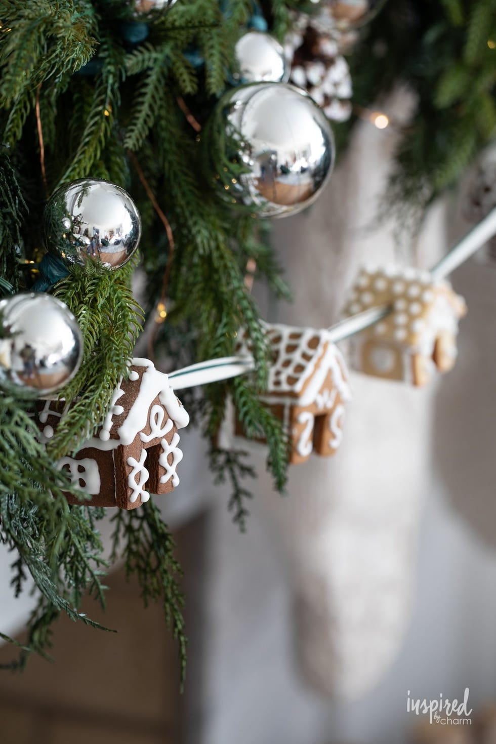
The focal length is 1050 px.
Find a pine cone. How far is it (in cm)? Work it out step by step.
Position in the image: (320, 70)
Edges: (296, 22), (345, 120)
Span in pixels = √((345 - 296)² + (120 - 22)²) = 110 px
Physical span ≈ 7.5 cm
Distance from the camera = focal length × physical span / span in pixels = 1050 × 7.5 / 110 = 71.6 cm
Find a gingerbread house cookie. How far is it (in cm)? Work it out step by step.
Position in the image: (127, 442)
Edges: (78, 503), (167, 378)
Span in pixels = √((167 - 78)² + (503 - 378)²) = 153 px
Physical span ≈ 7.3 cm
Distance from the camera = focal length × physical span / span in pixels = 1050 × 7.3 / 153 = 50.1 cm
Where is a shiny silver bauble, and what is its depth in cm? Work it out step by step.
Position in the image: (269, 148)
Edges: (256, 82), (284, 215)
Span in pixels = √((284 - 256)² + (215 - 82)²) = 136 px
Physical span ≈ 7.2 cm
Distance from the camera = focal length × physical span / span in pixels = 1050 × 7.2 / 136 = 55.6 cm
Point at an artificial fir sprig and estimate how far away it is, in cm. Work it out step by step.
Position in the image: (100, 346)
Edges: (74, 449), (109, 269)
Span in pixels = √((109 - 74)² + (449 - 269)²) = 183 px
Physical span ≈ 8.8 cm
Distance from the camera = focal length × physical span / span in pixels = 1050 × 8.8 / 183 = 50.5 cm
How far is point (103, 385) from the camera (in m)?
0.483
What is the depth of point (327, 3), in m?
0.723
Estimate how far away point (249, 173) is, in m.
0.563
